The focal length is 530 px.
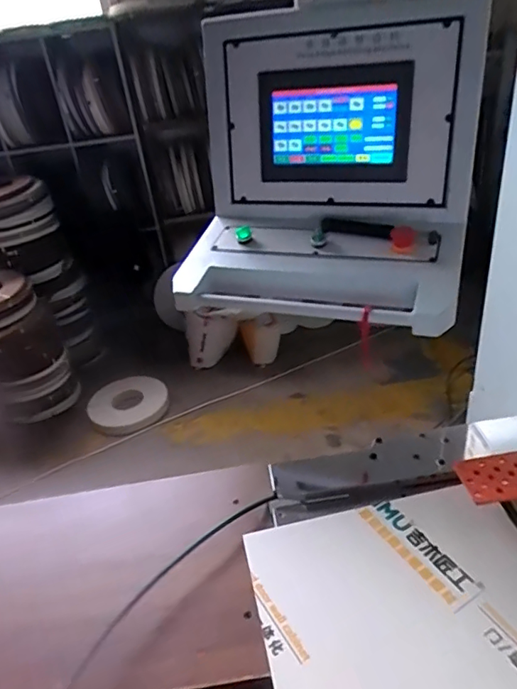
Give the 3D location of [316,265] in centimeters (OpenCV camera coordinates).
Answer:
(10.3, -14.2, 94.0)

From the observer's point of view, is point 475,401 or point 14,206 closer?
point 475,401

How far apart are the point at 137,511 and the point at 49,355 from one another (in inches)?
66.79

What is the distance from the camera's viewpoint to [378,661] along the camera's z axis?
618mm

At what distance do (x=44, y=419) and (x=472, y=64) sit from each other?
2328mm

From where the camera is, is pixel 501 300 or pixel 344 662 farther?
pixel 501 300

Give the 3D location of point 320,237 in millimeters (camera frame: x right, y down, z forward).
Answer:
(113, -195, 960)

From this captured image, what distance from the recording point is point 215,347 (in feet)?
9.031

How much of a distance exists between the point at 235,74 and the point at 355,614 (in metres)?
0.939

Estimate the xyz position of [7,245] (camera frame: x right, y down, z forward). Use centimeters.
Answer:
(-119.3, -47.3, 248.7)

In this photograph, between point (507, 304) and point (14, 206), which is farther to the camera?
point (14, 206)

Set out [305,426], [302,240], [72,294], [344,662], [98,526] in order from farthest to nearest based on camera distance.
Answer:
[72,294] → [305,426] → [302,240] → [98,526] → [344,662]

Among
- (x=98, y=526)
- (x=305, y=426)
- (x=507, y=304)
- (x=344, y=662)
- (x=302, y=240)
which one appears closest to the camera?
(x=344, y=662)

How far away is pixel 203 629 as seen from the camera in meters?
0.686

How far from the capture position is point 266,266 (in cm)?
97.1

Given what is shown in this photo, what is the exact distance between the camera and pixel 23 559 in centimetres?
84.4

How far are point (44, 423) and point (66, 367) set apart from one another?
1.094 ft

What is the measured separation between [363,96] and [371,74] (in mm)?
36

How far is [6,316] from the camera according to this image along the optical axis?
2277 millimetres

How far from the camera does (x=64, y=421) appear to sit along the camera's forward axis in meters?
2.492

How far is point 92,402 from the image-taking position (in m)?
2.453

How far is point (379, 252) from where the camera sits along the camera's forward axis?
0.913m

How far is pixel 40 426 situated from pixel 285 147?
6.699 ft
